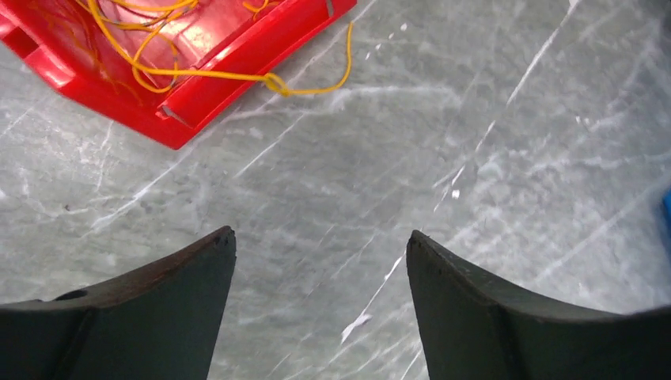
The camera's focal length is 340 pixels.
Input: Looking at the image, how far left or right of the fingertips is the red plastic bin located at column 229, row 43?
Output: Left: 41 mm
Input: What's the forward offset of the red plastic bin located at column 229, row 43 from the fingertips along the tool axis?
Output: 66 mm
